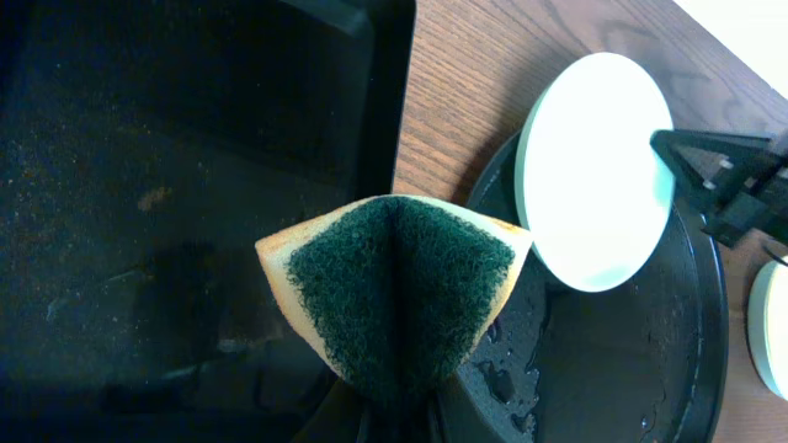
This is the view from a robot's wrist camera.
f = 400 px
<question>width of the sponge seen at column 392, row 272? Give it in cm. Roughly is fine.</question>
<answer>About 4 centimetres.</answer>
